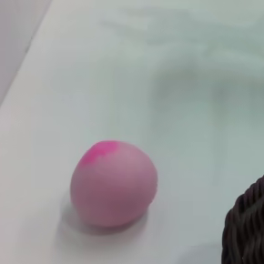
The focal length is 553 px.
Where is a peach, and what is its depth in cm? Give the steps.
Pixel: (111, 183)
Endpoints: (114, 140), (114, 228)
Size in pixels = 228 - 140 = 88 px
Physical size ~ 6.6 cm
Distance = focal length * physical size / size in pixels = 553 * 6.6 / 88 = 41.5 cm
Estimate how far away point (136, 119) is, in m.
0.548
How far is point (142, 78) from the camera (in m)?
0.605
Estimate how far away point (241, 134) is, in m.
0.535
